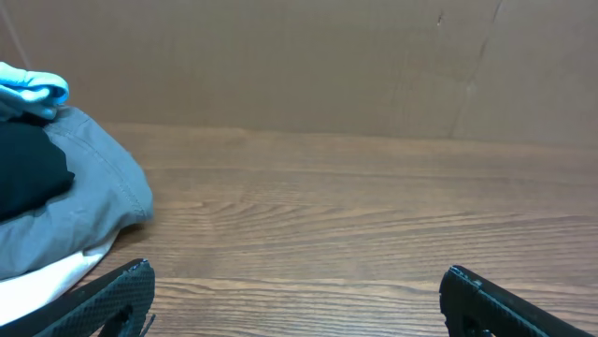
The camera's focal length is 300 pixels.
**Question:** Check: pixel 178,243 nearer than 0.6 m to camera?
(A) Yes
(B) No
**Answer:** A

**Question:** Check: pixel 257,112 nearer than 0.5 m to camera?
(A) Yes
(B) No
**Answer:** B

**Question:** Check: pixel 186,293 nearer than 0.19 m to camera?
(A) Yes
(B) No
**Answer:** B

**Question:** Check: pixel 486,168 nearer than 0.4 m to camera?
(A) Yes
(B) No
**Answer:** B

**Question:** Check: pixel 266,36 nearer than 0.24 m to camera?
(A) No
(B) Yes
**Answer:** A

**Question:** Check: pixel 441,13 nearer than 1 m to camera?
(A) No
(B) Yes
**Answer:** B

